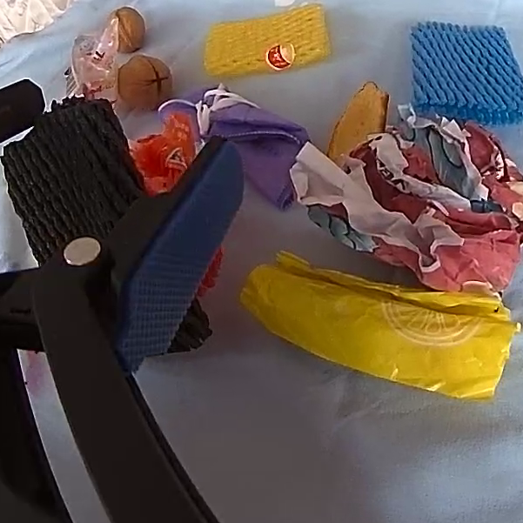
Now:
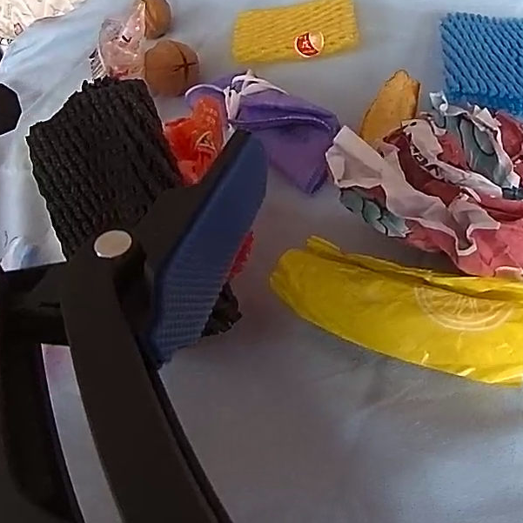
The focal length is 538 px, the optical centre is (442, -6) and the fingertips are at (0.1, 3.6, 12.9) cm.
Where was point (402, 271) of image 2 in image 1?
[370, 286]
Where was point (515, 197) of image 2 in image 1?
[484, 210]
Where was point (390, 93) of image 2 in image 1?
[359, 105]
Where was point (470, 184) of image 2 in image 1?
[437, 197]
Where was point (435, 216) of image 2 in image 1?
[399, 232]
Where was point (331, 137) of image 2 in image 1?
[296, 153]
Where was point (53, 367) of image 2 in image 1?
[32, 373]
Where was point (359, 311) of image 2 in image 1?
[328, 325]
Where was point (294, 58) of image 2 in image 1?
[265, 71]
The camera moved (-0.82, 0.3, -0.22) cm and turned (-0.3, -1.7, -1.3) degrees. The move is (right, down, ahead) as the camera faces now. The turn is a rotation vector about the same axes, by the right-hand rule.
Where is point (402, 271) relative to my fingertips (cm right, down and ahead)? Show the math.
Same point in image 1: (370, 286)
Lens distortion: too large to triangulate
Estimated depth ≈ 16.9 cm
Right of the camera ≈ -1.4 cm
Down from the camera ≈ 9.7 cm
From the fingertips = (right, down, depth) - fingertips = (-1.4, 9.7, 16.9) - (0.1, 3.6, 12.9) = (-1.5, 6.1, 4.0) cm
Would the fingertips close on that exact spot? no
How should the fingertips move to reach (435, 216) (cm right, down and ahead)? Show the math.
Same point in image 1: (399, 232)
Lens distortion: too large to triangulate
Estimated depth ≈ 15.9 cm
Right of the camera ≈ -0.2 cm
Down from the camera ≈ 7.0 cm
From the fingertips = (right, down, depth) - fingertips = (-0.2, 7.0, 15.9) - (0.1, 3.6, 12.9) = (-0.3, 3.4, 3.0) cm
Would the fingertips close on that exact spot? no
